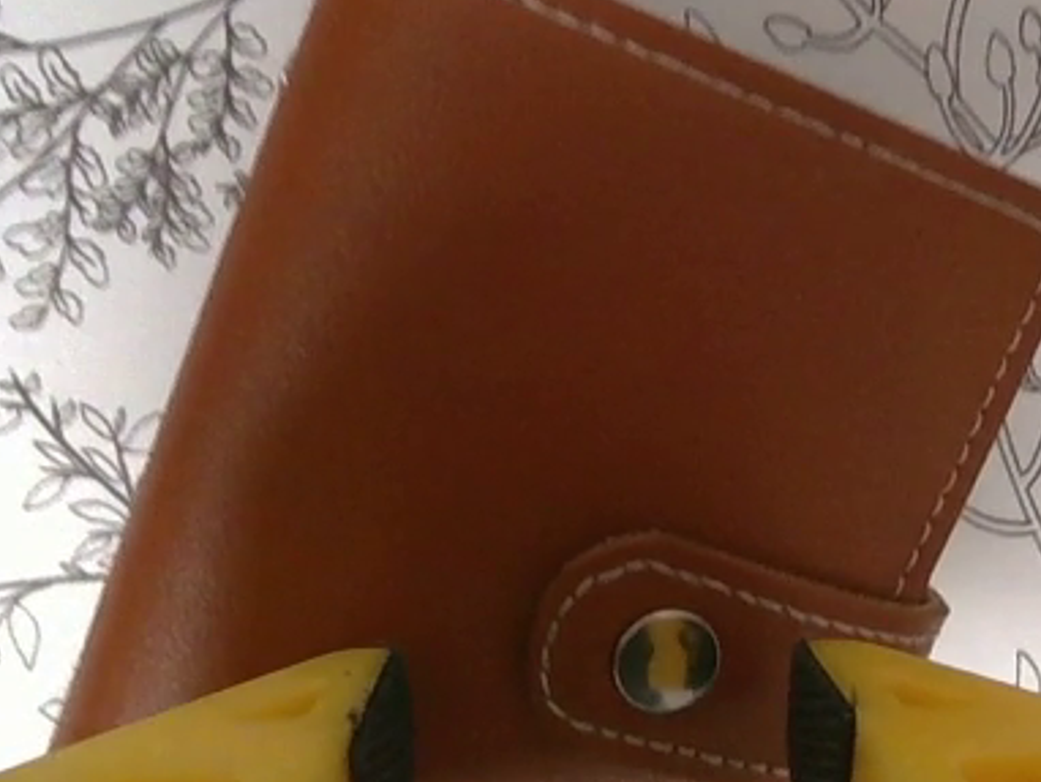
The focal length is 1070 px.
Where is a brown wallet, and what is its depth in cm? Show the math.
Location: (598, 331)
Opposite edges: (189, 347), (936, 628)
Size in the image = √((936 - 189)² + (628 - 347)²) = 798 px
Actual size ≈ 7.5 cm
Distance = focal length · actual size / size in the image = 1070 · 7.5 / 798 = 10.1 cm
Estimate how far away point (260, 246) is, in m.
0.09
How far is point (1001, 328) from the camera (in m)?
0.10
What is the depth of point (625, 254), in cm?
9.1
